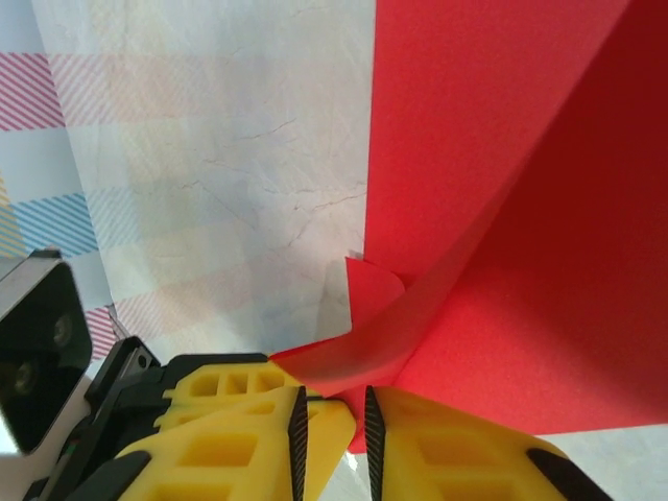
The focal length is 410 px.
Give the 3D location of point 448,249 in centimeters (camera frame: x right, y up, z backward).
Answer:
(3.3, 0.1, -11.3)

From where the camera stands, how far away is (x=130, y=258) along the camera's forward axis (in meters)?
0.41

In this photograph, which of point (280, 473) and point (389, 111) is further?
point (389, 111)

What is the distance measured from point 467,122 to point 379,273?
0.185ft

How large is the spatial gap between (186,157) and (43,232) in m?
0.42

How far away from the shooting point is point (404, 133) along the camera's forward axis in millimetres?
114

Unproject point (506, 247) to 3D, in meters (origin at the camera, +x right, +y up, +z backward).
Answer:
(0.043, 0.001, -0.099)

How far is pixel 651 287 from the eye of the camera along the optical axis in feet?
0.26

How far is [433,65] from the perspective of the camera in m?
0.10

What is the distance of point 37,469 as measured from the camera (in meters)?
0.13

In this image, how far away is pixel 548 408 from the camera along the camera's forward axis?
103 millimetres

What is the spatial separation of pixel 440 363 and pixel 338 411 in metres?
0.04

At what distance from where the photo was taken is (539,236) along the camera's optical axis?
0.09 m

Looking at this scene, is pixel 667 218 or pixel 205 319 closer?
pixel 667 218

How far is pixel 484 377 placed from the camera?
0.12 m

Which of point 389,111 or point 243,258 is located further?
point 243,258

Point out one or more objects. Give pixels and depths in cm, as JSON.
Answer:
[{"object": "paper", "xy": [522, 262], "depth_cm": 9.7}]

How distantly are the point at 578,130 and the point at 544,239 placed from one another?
24 millimetres
